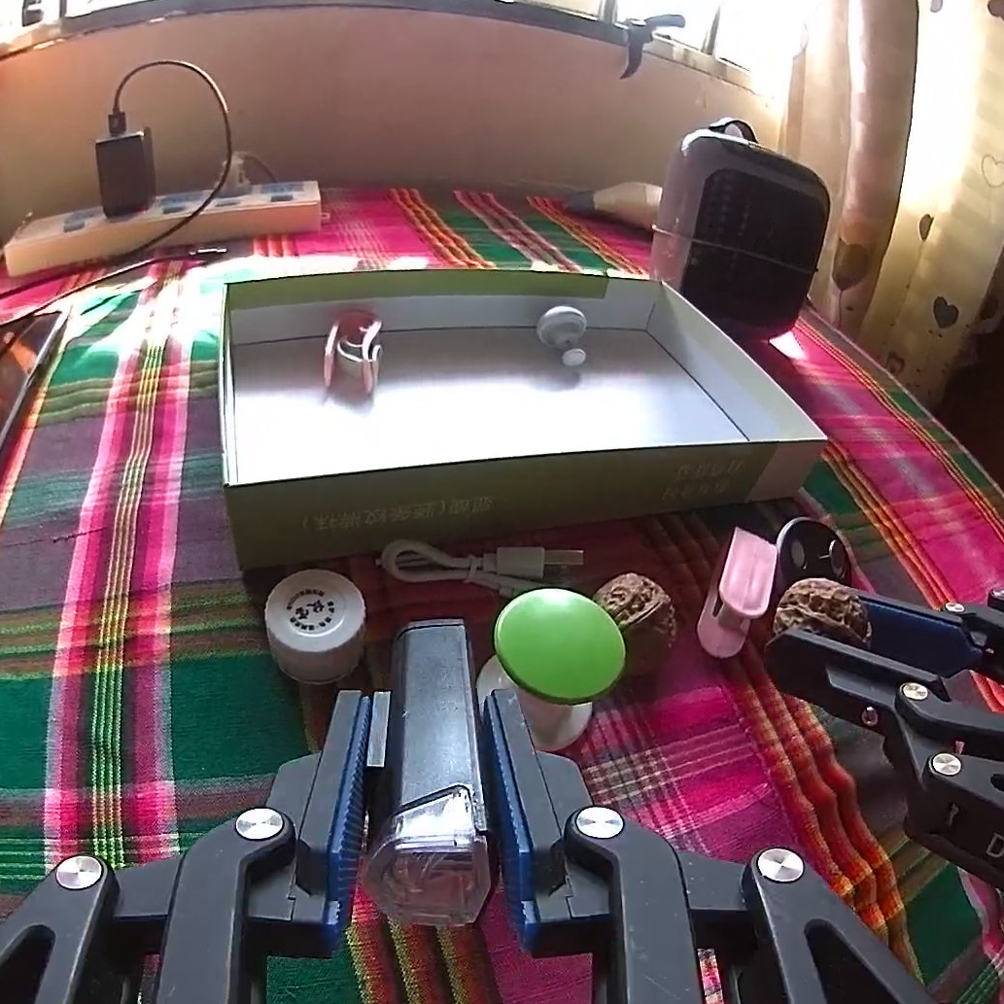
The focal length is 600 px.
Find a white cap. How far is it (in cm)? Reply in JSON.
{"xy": [315, 612], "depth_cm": 15.7}
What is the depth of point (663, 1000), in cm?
4.6
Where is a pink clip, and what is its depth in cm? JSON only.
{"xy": [746, 568], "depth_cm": 17.8}
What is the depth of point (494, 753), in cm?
10.2
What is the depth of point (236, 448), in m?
0.22
